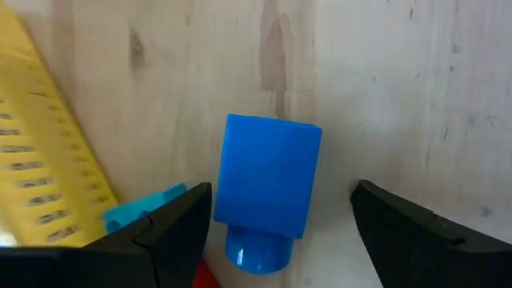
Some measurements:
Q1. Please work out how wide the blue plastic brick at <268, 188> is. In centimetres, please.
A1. 3.1 cm

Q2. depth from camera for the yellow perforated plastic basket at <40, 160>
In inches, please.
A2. 4.0 in

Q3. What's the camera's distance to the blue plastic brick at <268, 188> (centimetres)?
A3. 8.6 cm

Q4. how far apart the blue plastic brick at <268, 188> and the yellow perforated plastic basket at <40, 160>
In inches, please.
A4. 3.6 in

